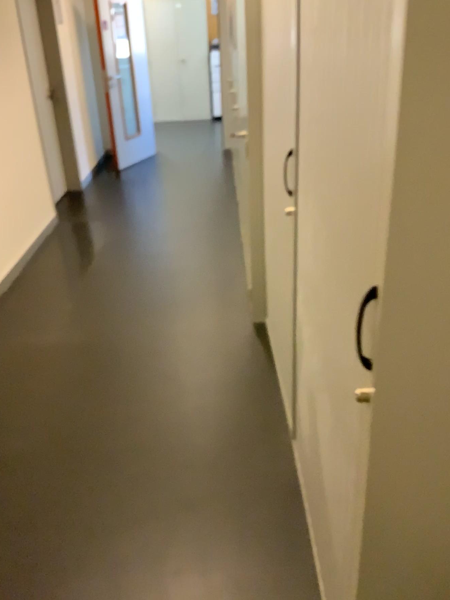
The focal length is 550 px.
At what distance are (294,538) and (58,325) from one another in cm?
192

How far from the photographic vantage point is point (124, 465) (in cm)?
214

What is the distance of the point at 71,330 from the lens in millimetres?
3116

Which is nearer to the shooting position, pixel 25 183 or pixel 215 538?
pixel 215 538

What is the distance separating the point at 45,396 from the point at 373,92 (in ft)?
7.17

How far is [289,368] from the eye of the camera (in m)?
1.89

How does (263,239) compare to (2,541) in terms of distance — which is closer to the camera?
(2,541)

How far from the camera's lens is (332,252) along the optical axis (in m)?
1.15

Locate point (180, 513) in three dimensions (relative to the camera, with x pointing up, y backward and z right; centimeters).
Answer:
(-74, -192, -16)

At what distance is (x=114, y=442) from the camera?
2.27 m

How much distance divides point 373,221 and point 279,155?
5.18ft

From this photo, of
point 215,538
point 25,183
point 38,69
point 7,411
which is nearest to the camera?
point 215,538

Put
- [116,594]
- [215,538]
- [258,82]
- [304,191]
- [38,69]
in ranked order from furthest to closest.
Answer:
[38,69]
[258,82]
[215,538]
[116,594]
[304,191]

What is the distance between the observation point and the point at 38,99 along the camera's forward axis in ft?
14.6

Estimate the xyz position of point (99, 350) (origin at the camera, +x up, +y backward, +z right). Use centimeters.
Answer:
(-27, -291, -67)

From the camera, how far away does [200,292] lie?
11.4 feet

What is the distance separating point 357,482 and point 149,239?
3.54 meters

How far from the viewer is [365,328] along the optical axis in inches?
36.0

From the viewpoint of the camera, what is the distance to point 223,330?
3045 mm

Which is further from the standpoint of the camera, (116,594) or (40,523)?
(40,523)

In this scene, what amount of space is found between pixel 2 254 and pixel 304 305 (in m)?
2.71

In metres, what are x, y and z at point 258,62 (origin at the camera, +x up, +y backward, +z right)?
(0.91, -2.09, 0.13)

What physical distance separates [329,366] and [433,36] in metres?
0.75
